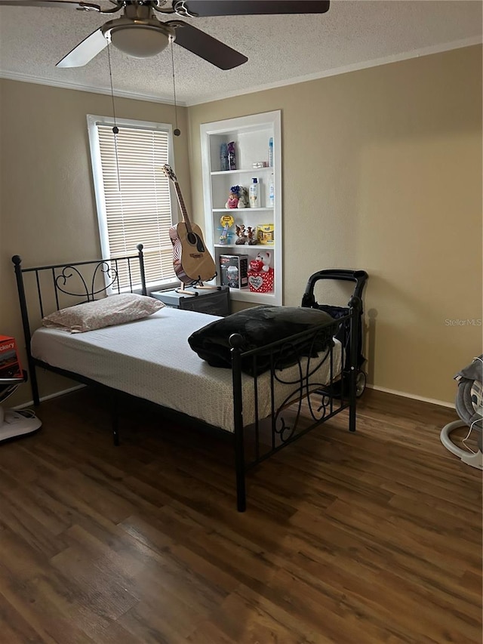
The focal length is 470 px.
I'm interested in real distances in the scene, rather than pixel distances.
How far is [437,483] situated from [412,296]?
1.37 metres

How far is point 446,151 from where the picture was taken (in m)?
3.05

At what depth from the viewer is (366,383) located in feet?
12.3

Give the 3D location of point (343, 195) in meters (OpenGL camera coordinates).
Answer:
(0.77, 0.97, -3.57)

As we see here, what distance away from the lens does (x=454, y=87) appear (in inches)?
116

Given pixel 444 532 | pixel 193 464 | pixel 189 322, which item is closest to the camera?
pixel 444 532

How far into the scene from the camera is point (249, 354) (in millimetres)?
2166

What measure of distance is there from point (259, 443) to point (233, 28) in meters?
2.38

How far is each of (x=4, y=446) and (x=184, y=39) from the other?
103 inches

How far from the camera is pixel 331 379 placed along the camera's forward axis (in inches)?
113

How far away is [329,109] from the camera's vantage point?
11.6 feet

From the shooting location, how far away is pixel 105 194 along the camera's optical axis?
12.9 feet

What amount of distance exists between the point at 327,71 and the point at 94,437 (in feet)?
10.1

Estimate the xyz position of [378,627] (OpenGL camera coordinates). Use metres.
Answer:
(0.49, -1.10, -1.69)

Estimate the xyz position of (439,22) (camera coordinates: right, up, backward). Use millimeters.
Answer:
(1068, 1616, -2531)

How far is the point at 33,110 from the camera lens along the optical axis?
3377 millimetres

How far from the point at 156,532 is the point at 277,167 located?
2.93 metres

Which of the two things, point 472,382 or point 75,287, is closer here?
point 472,382

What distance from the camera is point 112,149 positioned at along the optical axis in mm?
3920

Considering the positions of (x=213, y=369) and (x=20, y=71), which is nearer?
(x=213, y=369)

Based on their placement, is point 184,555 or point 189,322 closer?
point 184,555

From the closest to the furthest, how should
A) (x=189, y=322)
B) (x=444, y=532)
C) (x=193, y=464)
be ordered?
(x=444, y=532)
(x=193, y=464)
(x=189, y=322)

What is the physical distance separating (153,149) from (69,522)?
3211 mm
